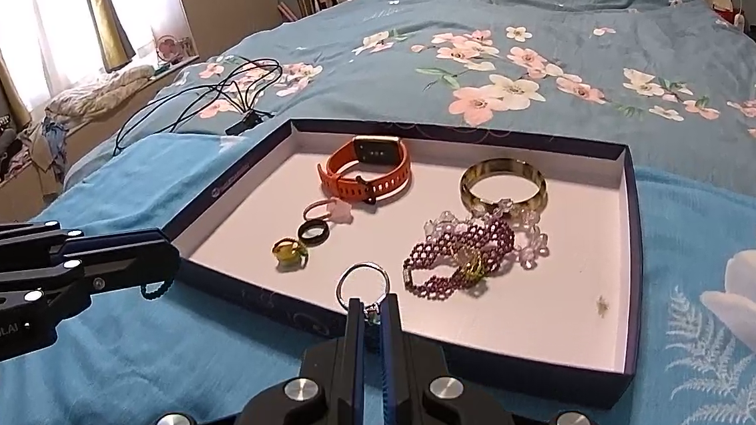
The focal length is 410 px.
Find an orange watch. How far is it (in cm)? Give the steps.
Location: (364, 149)
Opposite edges: (327, 193), (405, 145)
Apparent span = √((405 − 327)² + (193 − 145)²) = 92 px
Physical span ≈ 7.1 cm
Distance = focal length × physical span ÷ apparent span = 410 × 7.1 ÷ 92 = 31.6 cm
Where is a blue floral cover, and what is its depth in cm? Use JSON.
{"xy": [675, 86], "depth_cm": 59.2}
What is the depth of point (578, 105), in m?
0.509
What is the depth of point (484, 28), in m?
0.809
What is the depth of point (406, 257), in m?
0.249
